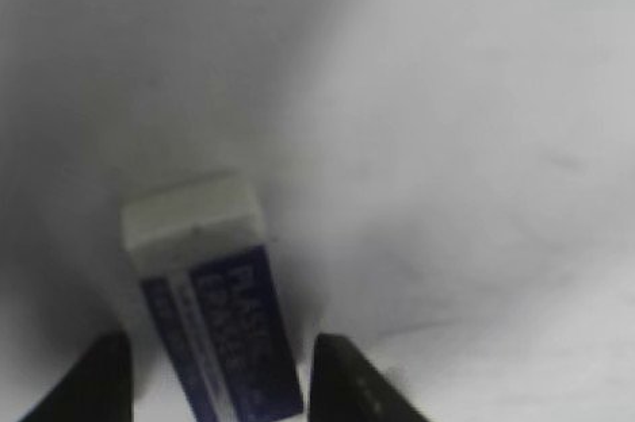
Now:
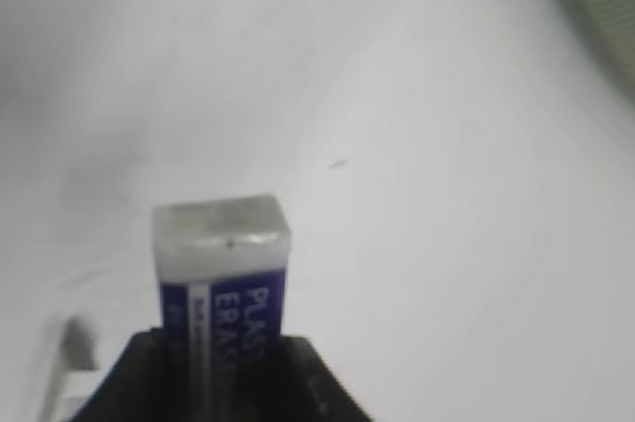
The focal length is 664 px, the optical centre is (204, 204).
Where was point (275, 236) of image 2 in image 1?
moved
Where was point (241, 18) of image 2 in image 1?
out of view
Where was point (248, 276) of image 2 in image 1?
moved
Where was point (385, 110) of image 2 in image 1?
out of view
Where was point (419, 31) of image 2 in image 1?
out of view
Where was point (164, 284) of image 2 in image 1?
moved
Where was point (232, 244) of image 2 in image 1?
moved
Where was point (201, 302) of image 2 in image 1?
moved
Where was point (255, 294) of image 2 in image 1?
moved
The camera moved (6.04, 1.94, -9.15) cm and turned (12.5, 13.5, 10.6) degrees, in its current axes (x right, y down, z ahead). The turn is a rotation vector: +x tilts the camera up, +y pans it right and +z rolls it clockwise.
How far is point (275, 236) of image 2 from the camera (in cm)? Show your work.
In image 1: it moved, so can't triangulate
Estimated depth ≈ 10.1 cm
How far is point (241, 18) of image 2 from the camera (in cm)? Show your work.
In image 1: out of view, so can't triangulate
Estimated depth ≈ 20.9 cm
